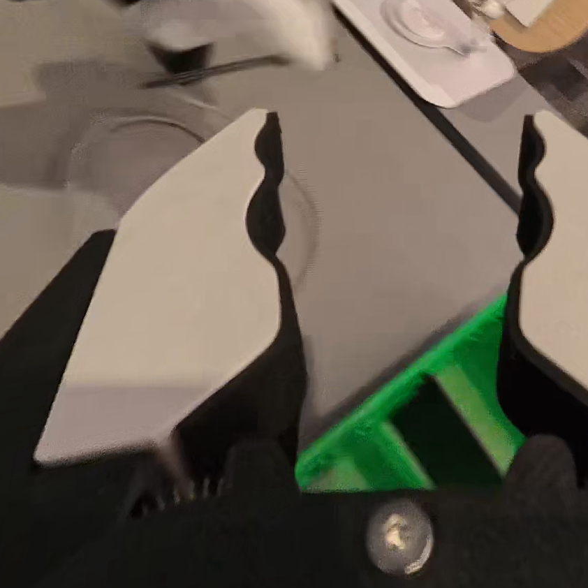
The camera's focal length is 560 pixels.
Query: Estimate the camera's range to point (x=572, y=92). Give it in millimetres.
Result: Approximately 1794 millimetres
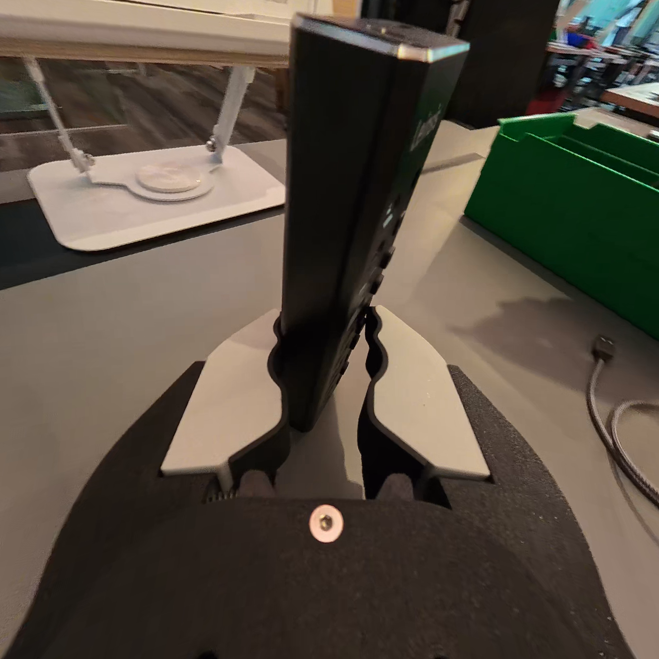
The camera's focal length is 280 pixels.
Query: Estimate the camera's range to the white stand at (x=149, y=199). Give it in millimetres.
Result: Approximately 278 millimetres
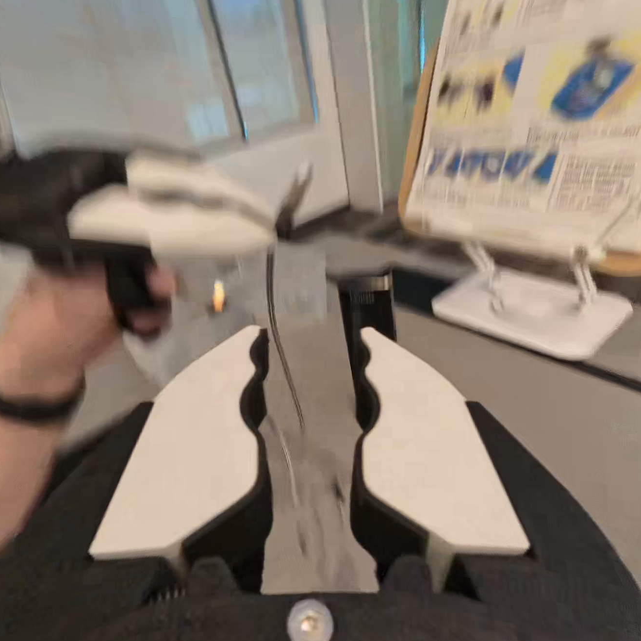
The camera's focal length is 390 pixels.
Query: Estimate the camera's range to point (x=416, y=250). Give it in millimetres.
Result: Approximately 2702 millimetres
